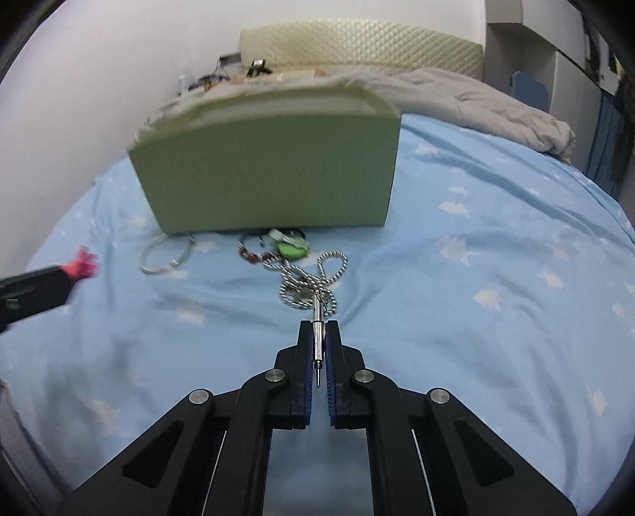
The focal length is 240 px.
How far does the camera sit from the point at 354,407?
6.7 centimetres

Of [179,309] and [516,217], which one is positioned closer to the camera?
[179,309]

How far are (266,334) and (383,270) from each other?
97 mm

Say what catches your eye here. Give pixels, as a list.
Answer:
- silver bead chain (313, 278)

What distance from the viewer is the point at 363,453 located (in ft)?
0.312

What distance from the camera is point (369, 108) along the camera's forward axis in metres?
0.244

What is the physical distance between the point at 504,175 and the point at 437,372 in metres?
0.347

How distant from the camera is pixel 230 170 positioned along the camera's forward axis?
182 millimetres

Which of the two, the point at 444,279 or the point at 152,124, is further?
the point at 152,124

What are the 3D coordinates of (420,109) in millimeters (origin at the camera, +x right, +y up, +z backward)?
(284, 419, -518)

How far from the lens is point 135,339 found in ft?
0.472

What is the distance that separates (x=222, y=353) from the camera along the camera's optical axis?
140mm

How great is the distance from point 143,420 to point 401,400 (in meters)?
0.149

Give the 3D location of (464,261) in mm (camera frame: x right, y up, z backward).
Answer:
(129, 3, -184)

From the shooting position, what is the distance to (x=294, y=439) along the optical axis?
0.335 feet

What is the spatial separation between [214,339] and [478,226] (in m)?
0.266

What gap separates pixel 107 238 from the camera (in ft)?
0.794

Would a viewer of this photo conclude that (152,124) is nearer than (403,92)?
No
